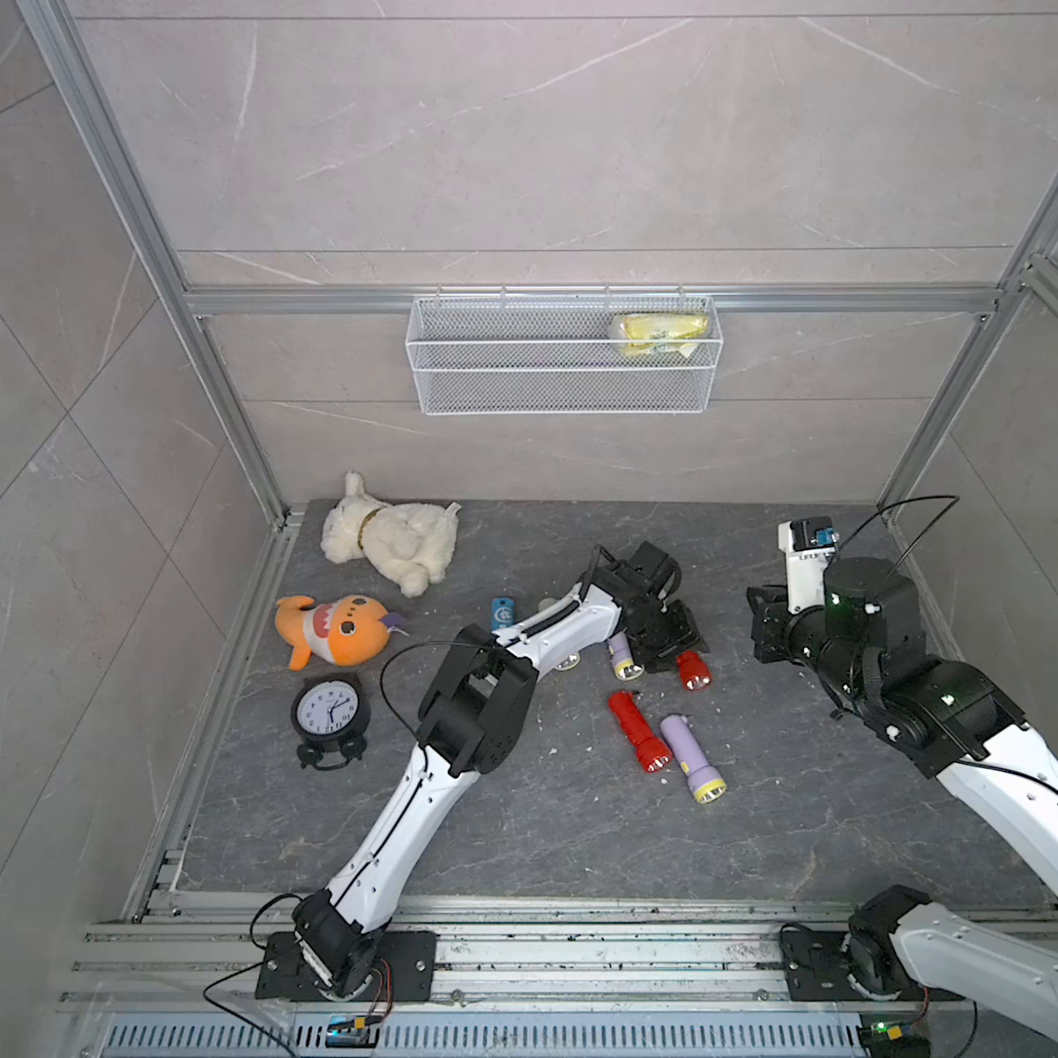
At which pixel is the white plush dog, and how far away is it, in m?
(413, 544), 1.041 m
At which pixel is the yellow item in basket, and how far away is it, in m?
(652, 331), 0.862 m
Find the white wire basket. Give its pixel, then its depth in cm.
(612, 354), 91.0 cm
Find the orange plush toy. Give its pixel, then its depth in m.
(343, 629), 0.953 m
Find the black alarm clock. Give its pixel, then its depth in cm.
(331, 711), 93.6 cm
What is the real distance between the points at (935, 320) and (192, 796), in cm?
130.2
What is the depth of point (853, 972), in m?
0.726
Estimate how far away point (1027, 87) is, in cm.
75.7
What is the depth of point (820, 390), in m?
1.072
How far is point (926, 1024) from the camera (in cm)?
71.7
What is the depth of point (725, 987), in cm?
74.1
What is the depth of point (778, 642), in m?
0.644
